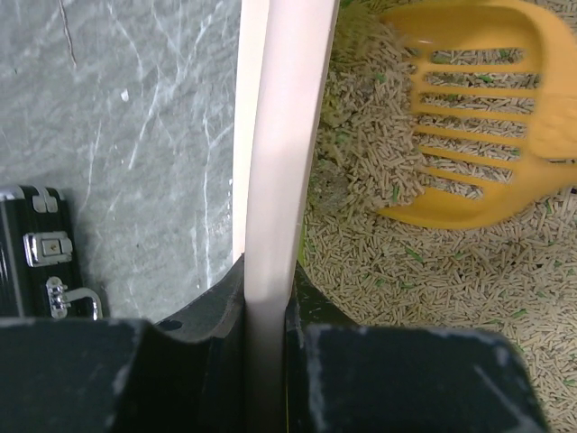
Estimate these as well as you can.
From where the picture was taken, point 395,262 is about 22 cm away.
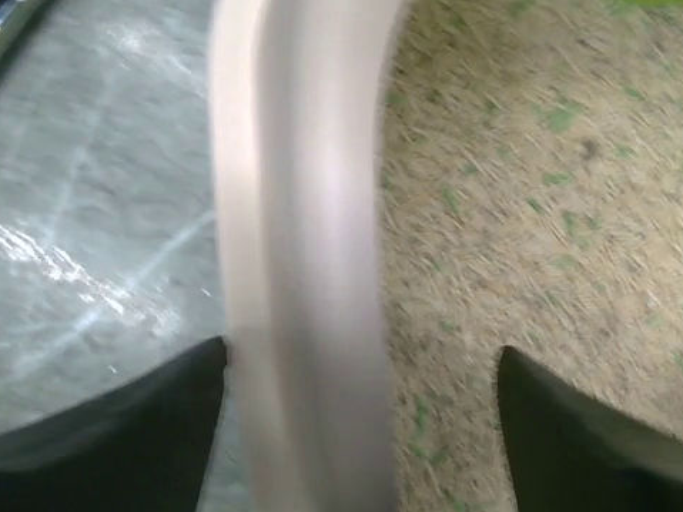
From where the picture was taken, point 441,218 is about 23 cm away.
